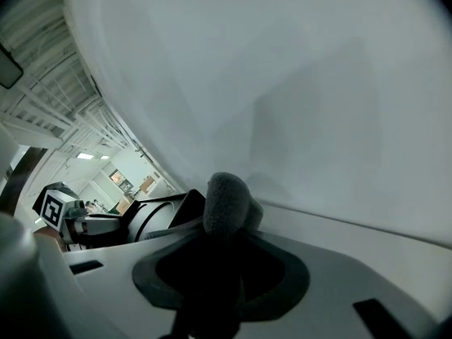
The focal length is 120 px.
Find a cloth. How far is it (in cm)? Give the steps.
Pixel: (227, 199)
Edge pixels: (231, 236), (236, 177)
Size in the image = √((236 - 231)² + (236 - 177)²) = 59 px
Real size ≈ 5.0 cm
Distance = focal length × real size / size in the image = 120 × 5.0 / 59 = 10.2 cm
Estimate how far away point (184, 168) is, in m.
0.405
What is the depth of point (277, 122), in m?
0.094
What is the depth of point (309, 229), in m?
0.120
